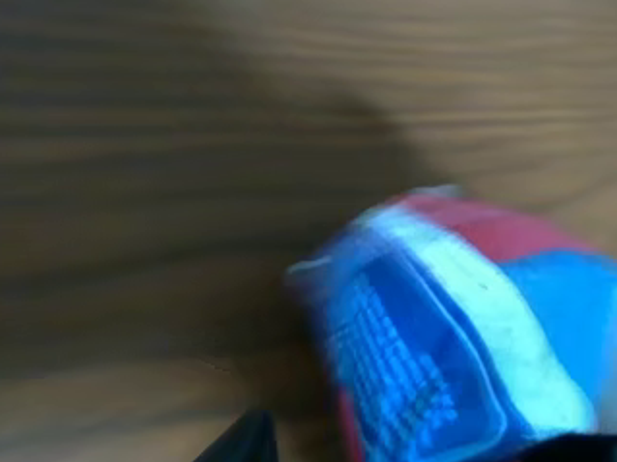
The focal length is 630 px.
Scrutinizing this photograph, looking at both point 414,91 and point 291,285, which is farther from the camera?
point 414,91

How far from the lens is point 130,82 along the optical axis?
160 mm

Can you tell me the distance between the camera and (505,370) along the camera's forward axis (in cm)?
7.9

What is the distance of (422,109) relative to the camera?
0.693 feet

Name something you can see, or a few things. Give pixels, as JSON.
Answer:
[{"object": "crumpled snack bag", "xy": [436, 368]}]

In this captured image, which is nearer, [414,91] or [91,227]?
[91,227]

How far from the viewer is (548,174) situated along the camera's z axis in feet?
0.80

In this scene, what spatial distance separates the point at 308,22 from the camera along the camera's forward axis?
0.626ft

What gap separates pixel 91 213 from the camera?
15.1 centimetres

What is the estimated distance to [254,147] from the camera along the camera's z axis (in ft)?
0.57

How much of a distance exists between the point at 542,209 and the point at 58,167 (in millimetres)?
171

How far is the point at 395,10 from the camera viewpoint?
0.693ft

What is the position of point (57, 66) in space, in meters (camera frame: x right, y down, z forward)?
(-0.056, -0.037, 0.152)

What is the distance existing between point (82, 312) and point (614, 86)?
25.1cm

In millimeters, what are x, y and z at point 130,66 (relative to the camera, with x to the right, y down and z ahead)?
(-42, -40, 160)

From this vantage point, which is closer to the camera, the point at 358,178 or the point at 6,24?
the point at 6,24

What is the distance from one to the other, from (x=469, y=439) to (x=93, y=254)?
10.2 cm

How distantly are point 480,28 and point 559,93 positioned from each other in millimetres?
51
